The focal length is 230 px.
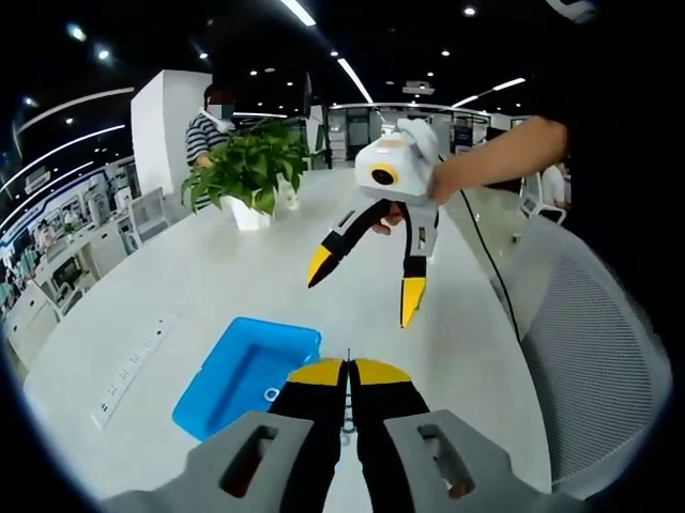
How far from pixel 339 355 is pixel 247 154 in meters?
0.531

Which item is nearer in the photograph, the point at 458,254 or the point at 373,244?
the point at 458,254

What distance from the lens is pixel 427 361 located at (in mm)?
249

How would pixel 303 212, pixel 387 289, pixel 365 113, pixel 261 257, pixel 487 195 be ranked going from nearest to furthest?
pixel 387 289, pixel 261 257, pixel 303 212, pixel 487 195, pixel 365 113

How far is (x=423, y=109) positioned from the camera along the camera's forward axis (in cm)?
483.5

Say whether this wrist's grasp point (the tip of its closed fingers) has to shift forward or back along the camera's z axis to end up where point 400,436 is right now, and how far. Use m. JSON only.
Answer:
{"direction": "back", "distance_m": 0.070}

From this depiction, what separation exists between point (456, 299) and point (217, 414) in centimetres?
38.6

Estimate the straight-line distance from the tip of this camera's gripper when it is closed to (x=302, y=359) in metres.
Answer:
0.174

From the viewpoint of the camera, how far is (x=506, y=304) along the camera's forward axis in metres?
0.324

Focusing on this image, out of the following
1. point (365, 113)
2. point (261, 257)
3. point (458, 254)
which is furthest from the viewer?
point (365, 113)

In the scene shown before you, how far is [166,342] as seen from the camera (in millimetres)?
271

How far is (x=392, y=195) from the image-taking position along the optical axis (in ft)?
0.744

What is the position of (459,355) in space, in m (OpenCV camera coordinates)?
(0.146, 0.128, 0.248)

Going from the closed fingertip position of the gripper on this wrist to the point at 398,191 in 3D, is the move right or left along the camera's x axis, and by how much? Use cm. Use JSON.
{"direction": "right", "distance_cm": 4.8}

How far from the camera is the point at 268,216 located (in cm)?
67.5

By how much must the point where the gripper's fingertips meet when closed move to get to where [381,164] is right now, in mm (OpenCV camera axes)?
(28, -143, 75)

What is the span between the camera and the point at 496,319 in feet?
0.952

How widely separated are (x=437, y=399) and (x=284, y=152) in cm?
64.2

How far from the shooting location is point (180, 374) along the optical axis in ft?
0.734

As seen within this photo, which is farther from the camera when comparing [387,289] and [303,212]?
[303,212]

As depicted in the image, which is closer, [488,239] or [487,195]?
[488,239]

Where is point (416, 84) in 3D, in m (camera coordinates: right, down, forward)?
(1.675, -4.138, 4.069)

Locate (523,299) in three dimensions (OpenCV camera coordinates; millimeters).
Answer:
(293, 71, 285)

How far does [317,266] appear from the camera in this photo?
0.249 meters

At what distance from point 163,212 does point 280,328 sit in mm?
2529

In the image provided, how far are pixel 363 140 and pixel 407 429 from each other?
6558 millimetres

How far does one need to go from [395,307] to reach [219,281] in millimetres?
360
